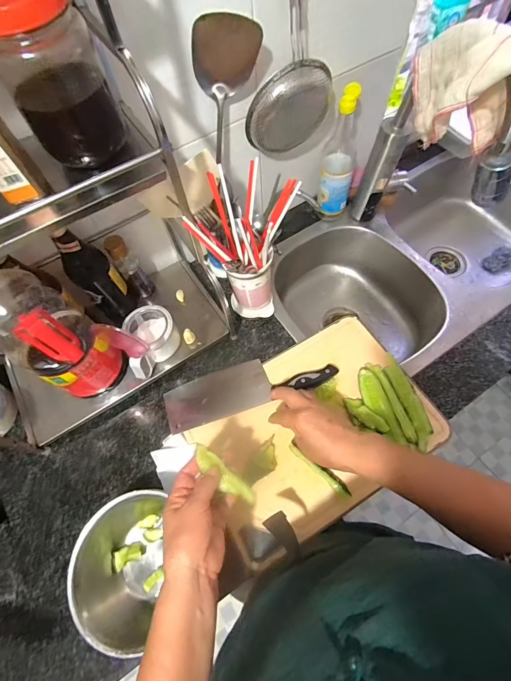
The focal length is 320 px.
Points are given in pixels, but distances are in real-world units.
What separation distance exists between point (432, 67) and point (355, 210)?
0.295m

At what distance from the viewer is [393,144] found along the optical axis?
60.6 cm

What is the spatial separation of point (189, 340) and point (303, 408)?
0.273m

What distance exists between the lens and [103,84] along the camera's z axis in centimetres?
33.1

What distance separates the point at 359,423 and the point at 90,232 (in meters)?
0.550

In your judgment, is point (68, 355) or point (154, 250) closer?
point (68, 355)

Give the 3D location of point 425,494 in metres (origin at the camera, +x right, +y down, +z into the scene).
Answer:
(0.188, 0.171, 0.357)

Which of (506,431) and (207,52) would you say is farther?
(506,431)

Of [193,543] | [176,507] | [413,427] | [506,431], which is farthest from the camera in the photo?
[506,431]

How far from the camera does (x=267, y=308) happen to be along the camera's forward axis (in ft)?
2.123

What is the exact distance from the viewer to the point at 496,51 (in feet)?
1.282

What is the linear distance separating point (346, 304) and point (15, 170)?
712 mm

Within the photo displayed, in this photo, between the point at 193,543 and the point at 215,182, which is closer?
the point at 193,543

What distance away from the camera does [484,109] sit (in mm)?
474

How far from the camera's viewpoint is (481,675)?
0.187m

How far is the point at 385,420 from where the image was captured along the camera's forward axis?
534 mm

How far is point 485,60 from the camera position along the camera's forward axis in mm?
398

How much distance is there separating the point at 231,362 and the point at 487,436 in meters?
1.255

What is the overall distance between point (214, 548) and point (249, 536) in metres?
0.164

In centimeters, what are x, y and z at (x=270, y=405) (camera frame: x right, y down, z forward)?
(2.7, 11.5, 57.1)

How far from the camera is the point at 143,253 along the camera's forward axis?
676mm

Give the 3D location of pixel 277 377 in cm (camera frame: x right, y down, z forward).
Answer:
(4.1, 6.9, 59.7)

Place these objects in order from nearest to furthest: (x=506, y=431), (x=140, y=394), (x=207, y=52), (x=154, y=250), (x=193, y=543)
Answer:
(x=193, y=543) < (x=207, y=52) < (x=140, y=394) < (x=154, y=250) < (x=506, y=431)
